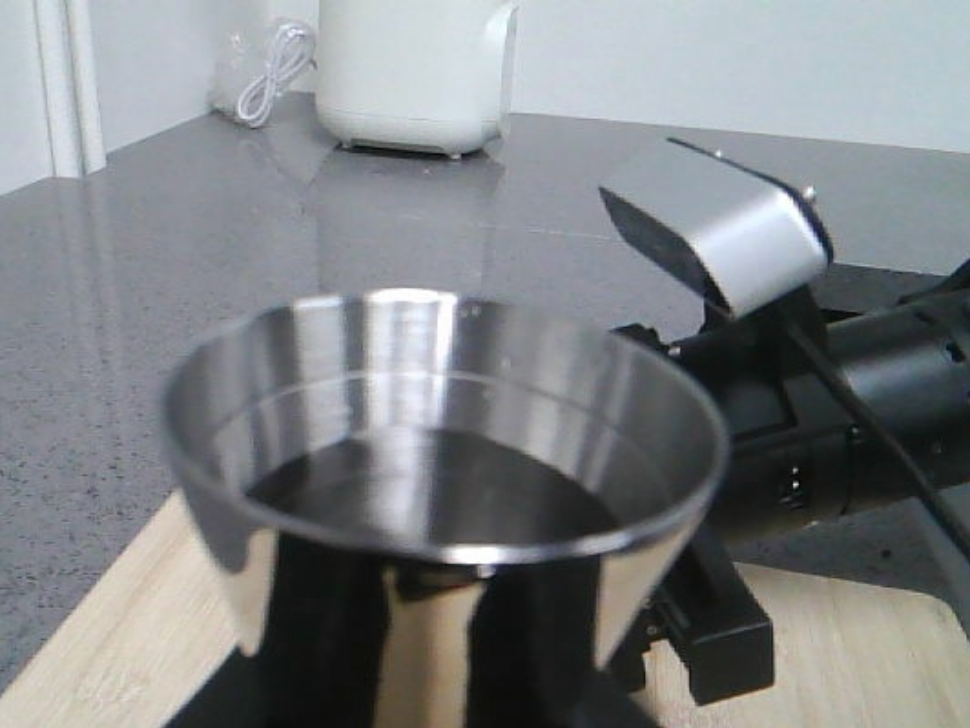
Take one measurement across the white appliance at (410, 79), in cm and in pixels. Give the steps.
Physical size ≈ 19.7 cm
Edges: (318, 79), (504, 79)
Apparent size = 504 − 318 = 186 px
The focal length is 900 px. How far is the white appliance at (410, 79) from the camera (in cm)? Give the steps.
Distance from the camera = focal length × physical size / apparent size = 900 × 19.7 / 186 = 95.3 cm
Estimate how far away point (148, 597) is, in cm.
28.4
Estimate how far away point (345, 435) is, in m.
0.101
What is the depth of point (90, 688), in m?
0.250
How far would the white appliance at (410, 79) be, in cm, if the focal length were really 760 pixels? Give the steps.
Distance from the camera = focal length × physical size / apparent size = 760 × 19.7 / 186 = 80.5 cm
